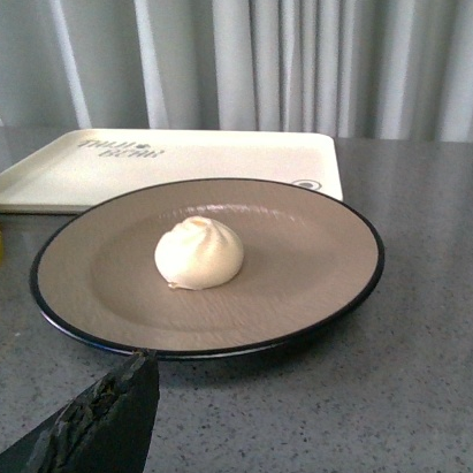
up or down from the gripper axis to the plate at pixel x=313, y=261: down
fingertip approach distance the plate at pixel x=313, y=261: 20.5 centimeters
